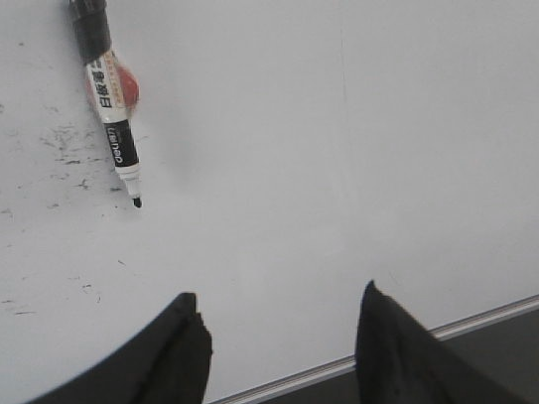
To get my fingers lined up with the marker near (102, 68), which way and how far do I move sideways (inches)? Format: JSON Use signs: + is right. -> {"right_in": -3.9}
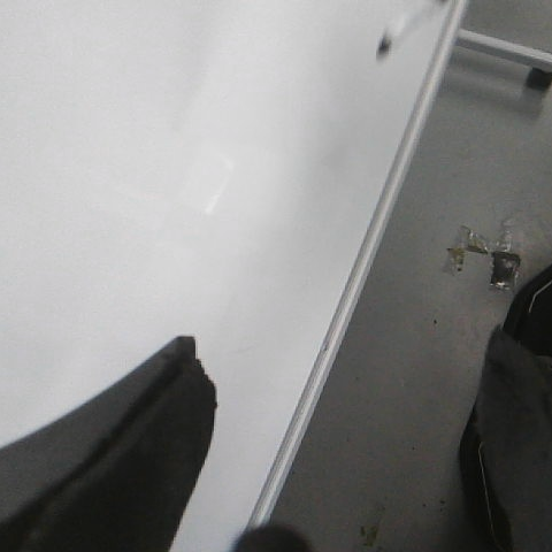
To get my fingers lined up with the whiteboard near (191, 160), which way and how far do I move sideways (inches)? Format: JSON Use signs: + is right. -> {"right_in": -2.9}
